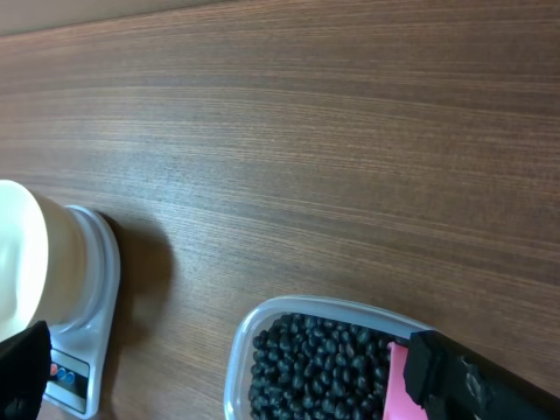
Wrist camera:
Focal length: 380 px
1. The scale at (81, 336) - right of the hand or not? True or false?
False
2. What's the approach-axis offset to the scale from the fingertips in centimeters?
23.5 centimeters
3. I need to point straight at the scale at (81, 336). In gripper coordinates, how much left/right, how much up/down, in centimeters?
Left: 16.5 centimeters, then down: 21.9 centimeters
